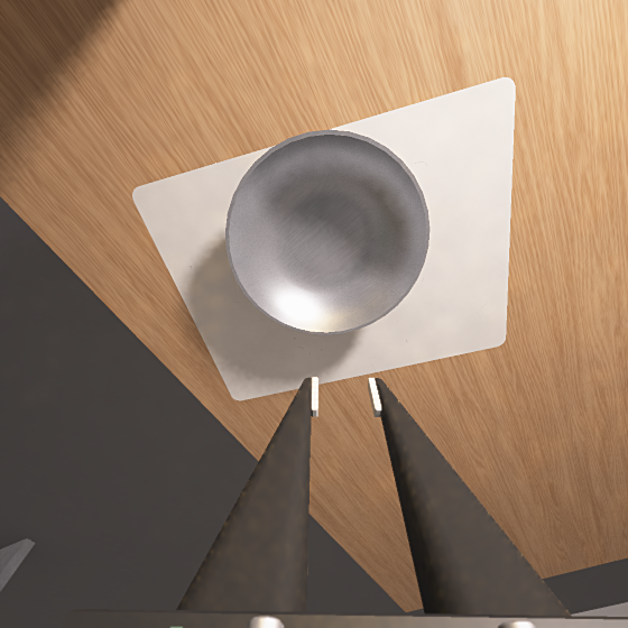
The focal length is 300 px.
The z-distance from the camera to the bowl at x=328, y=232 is 11 in.
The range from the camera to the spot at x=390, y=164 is 9 in.
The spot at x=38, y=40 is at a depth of 9 in.
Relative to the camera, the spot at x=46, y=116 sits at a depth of 10 in.
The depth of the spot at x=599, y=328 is 14 in.
